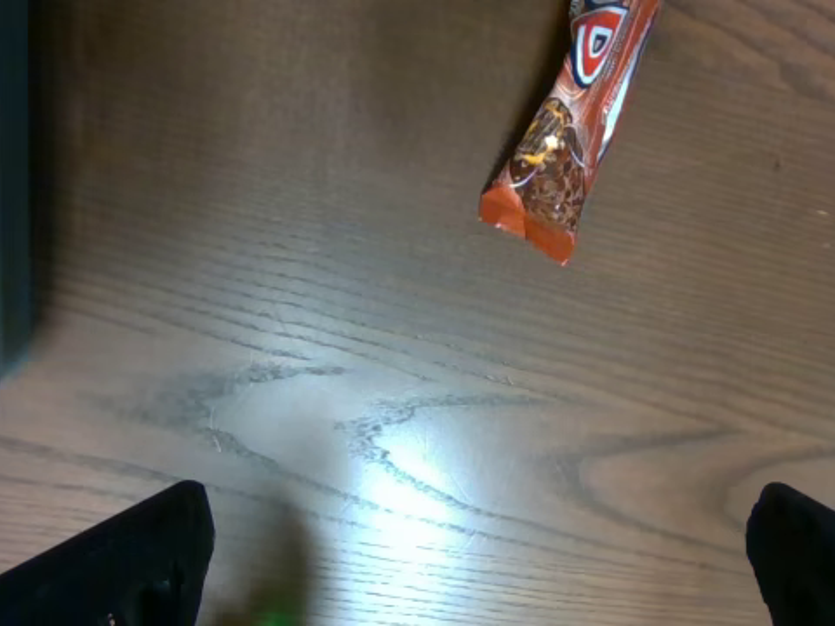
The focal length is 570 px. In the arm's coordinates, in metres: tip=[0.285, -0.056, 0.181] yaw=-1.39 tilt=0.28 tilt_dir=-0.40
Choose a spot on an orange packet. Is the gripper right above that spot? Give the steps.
Orange packet: at (533, 200)
Where the gripper would land: (414, 298)
Offset right in the image ≈ 0.053 m
Offset up in the image ≈ 0.048 m
Image right, in the arm's axes = (cos(yaw), sin(yaw)) = (cos(-1.39), sin(-1.39)) = (0.180, -0.984)
Image up, in the arm's axes = (-sin(yaw), cos(yaw)) = (0.984, 0.180)
Move = offset right × image right + offset up × image up = 0.053 × (0.180, -0.984) + 0.048 × (0.984, 0.180) = (0.057, -0.044) m
New position = tip + move = (0.285, -0.056) + (0.057, -0.044) = (0.342, -0.100) m
Distance to move = √(0.057² + (-0.044)²) = 0.072 m
Lined up (within 0.02 m)? 0.072 ≥ 0.02, so no
